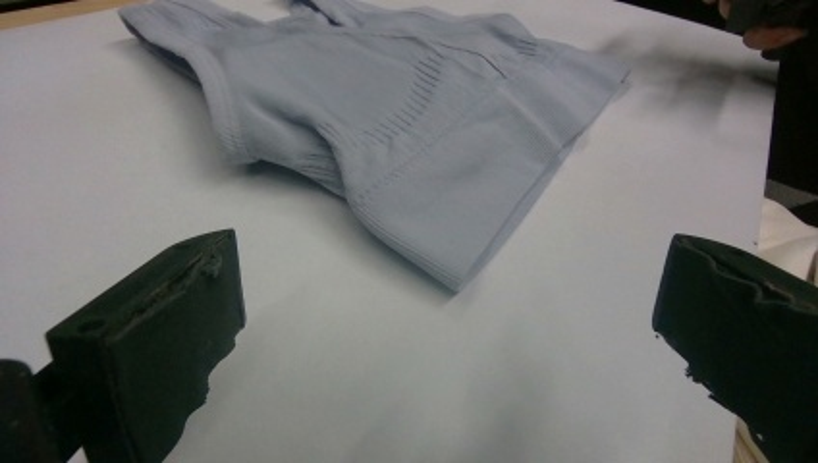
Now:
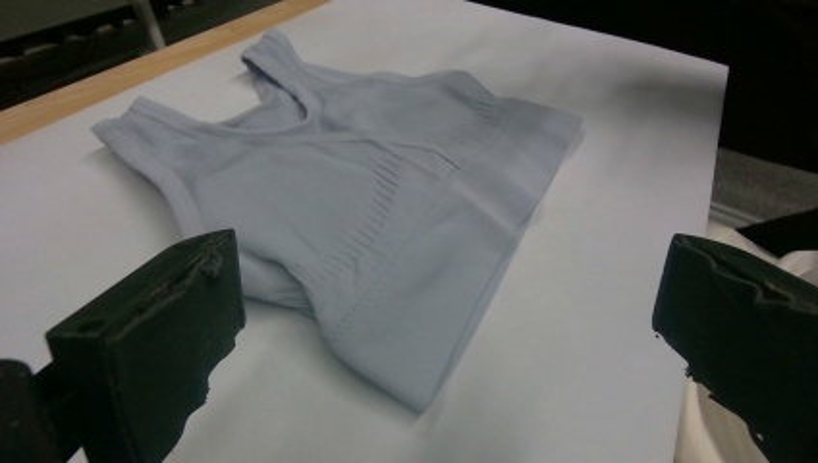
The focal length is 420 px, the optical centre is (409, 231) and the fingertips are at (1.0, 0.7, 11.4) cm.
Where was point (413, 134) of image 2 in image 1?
[458, 42]
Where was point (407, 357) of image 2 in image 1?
[441, 236]
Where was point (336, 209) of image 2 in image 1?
[372, 93]
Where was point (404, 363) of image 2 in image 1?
[437, 241]
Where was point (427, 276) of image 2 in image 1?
[466, 168]
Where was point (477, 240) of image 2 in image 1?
[520, 146]
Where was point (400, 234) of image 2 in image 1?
[440, 123]
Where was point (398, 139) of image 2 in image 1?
[443, 41]
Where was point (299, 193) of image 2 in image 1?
[334, 75]
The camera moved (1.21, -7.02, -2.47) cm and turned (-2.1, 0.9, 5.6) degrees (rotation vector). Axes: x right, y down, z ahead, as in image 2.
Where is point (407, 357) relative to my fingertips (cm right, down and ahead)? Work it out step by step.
Same point in image 1: (441, 236)
Lens distortion: small
With the camera's turn undone = (441, 236) rotated by (2.1, -0.9, -5.6) degrees = (434, 218)
Disparity in y = 218 - 357 = -139 px
Pixels from centre = 218 - 231 = -13 px
Depth = (focal length * move down - pixels from centre * move ahead) / disparity = (420 * (-7.02) - (-13) * (-2.47)) / (-139) = (-2948.4 - 32.11) / (-139) = -2980.51 / (-139) = 21.4 cm
Right of the camera = (x - centre x) * depth / focal length = (407 - 409) * 21.4 / 420 = -0.1 cm
Down from the camera = (y - centre y) * depth / focal length = (357 - 231) * 21.4 / 420 = 6.4 cm
Offset = (right, down, depth) - fingertips = (-0.1, 6.4, 21.4) - (1.0, 0.7, 11.4) = (-1.1, 5.7, 10.0) cm
Between the fingers? no
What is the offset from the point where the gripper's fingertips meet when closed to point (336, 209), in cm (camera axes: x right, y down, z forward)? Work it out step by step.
Same point in image 1: (372, 93)
Lens distortion: small
With the camera's turn undone = (372, 93) rotated by (2.1, -0.9, -5.6) degrees = (351, 80)
Disparity in y = 80 - 209 = -129 px
Pixels from centre = 80 - 231 = -151 px
Depth = (focal length * move down - pixels from centre * move ahead) / disparity = (420 * (-7.02) - (-151) * (-2.47)) / (-129) = (-2948.4 - 372.97) / (-129) = -3321.37 / (-129) = 25.7 cm
Right of the camera = (x - centre x) * depth / focal length = (336 - 409) * 25.7 / 420 = -4.5 cm
Down from the camera = (y - centre y) * depth / focal length = (209 - 231) * 25.7 / 420 = -1.3 cm
Offset = (right, down, depth) - fingertips = (-4.5, -1.3, 25.7) - (1.0, 0.7, 11.4) = (-5.5, -2.0, 14.3) cm
Between the fingers? no
